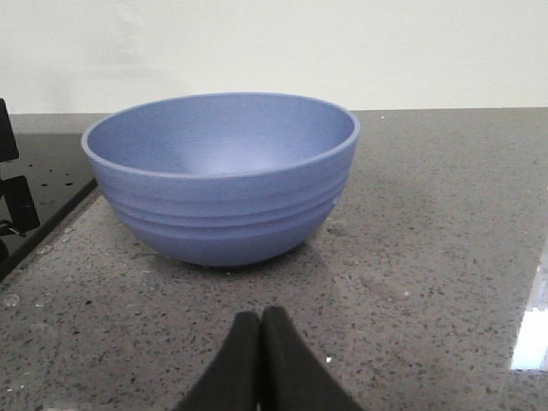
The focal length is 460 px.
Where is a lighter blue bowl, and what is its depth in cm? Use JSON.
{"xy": [220, 179], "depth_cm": 19.0}
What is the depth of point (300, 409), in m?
0.071
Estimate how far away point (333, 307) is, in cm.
23.0
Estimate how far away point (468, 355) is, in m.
0.199
